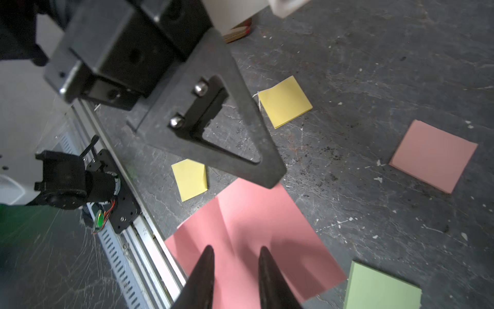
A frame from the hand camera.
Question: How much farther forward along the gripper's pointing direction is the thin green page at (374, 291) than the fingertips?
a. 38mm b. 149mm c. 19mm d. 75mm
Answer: d

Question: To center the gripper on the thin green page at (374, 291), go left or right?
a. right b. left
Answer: a

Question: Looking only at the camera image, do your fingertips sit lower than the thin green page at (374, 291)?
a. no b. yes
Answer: a

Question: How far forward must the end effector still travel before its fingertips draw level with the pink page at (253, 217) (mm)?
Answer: 16mm

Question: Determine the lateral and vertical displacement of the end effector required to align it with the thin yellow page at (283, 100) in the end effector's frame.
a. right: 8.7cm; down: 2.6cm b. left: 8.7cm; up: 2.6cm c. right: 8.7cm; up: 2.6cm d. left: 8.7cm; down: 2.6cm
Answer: c

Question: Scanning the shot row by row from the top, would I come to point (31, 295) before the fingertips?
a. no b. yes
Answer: a

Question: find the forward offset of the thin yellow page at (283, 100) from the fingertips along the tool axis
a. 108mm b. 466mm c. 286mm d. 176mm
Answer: c

